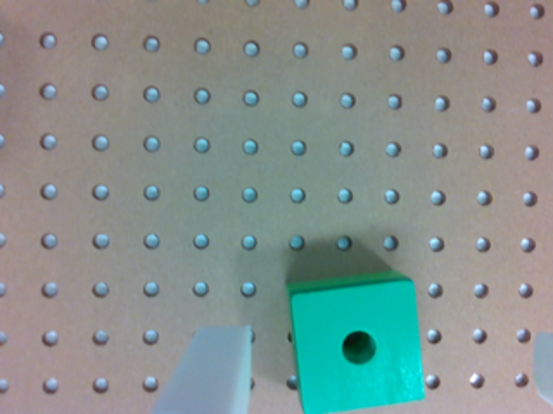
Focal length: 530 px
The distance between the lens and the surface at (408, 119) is 11.1 inches.
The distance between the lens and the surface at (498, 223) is 11.4 inches.
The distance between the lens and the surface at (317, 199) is 11.0 inches.
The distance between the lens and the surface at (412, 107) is 11.1 inches.
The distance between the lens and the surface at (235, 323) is 11.0 inches.
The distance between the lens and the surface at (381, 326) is 10.0 inches.
